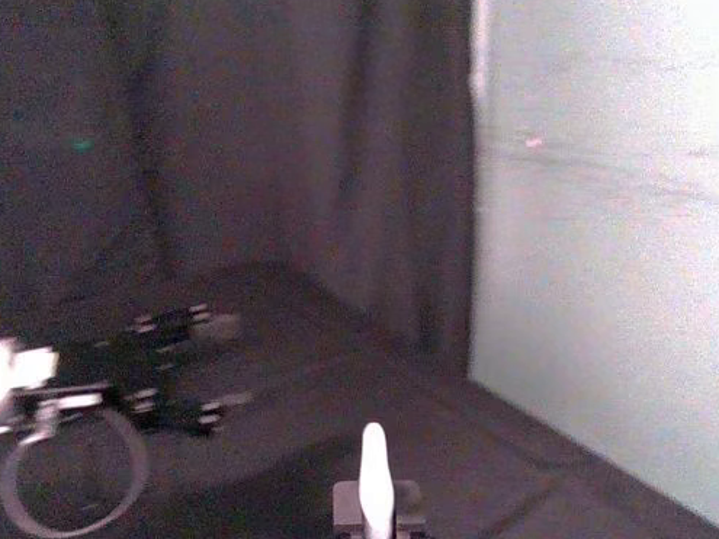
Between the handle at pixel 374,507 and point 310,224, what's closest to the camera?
the handle at pixel 374,507

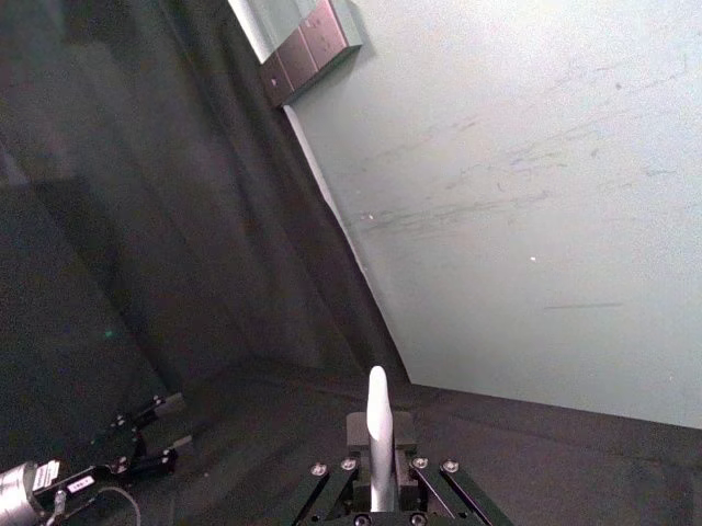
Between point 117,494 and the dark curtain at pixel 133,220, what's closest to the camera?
point 117,494

